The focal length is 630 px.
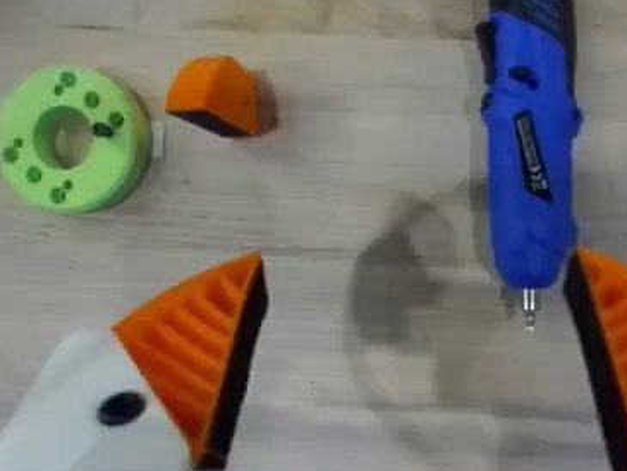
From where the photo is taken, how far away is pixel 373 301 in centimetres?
38.3

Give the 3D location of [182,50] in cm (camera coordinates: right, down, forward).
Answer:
(-7.9, -11.5, 40.7)

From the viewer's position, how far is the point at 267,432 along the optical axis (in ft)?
1.303

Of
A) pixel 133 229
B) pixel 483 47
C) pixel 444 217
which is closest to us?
pixel 483 47

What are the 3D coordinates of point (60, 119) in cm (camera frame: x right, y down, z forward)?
(-15.3, -7.1, 41.4)

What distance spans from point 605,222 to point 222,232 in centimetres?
23.4

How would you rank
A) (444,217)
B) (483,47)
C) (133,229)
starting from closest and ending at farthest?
(483,47) → (444,217) → (133,229)

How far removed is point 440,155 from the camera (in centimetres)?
37.4

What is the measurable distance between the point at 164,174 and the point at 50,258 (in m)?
0.091

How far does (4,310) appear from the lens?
1.417ft

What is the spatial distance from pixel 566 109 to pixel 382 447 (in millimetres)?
228

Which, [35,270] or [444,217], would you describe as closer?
[444,217]

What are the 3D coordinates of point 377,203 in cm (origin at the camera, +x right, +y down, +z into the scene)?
(3.9, -1.9, 38.2)

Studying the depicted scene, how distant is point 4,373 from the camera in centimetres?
43.2

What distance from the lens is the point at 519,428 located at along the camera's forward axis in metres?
0.365

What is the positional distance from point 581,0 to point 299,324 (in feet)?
0.850

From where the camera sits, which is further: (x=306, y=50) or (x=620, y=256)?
(x=306, y=50)

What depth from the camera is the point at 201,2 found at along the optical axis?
404 millimetres

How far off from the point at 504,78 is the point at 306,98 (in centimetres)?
12.2

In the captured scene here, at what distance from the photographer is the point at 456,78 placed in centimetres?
37.2

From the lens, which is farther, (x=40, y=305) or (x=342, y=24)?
(x=40, y=305)

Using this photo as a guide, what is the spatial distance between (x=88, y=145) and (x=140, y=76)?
0.175 feet

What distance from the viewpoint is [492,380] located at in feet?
1.209
